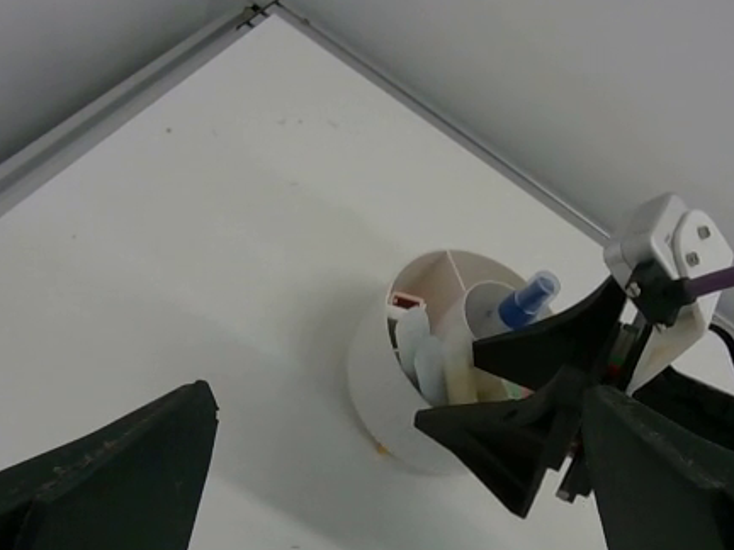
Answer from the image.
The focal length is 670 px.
<question>Give me the range from the camera to the surface at column 225, row 528. Answer in millimetres. Just the number.</question>
<answer>404</answer>
<question>If I'm looking through this camera, how far away is the surface at column 85, row 301 (millimetres)? Just the number.</question>
<answer>458</answer>
<question>From this vantage point, how far off is the surface at column 286, row 94 (millimetres)? Just the number.</question>
<answer>653</answer>
<question>So how far away from us is the surface at column 230, row 484 in this picture (millimetres)? Just the number.</question>
<answer>420</answer>
<question>Estimate the true distance between the surface at column 85, row 301 and the surface at column 328, row 357. Answer in millimetres. Just the number.</question>
<answer>170</answer>
<question>Tell which is farther away: the surface at column 328, row 357 or the surface at column 564, row 484.</question>
<answer>surface at column 328, row 357</answer>
<question>does the surface at column 333, row 70 exceed 300 millimetres in distance from the camera
Return a boolean.</question>
<answer>true</answer>
<question>In the actual world, the surface at column 564, row 484 is how far from the surface at column 286, row 94 (millimetres)? Just the number.</question>
<answer>466</answer>
